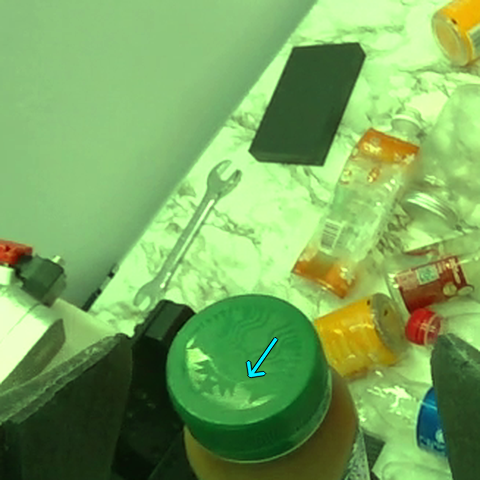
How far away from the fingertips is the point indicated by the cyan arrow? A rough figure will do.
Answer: 11 millimeters
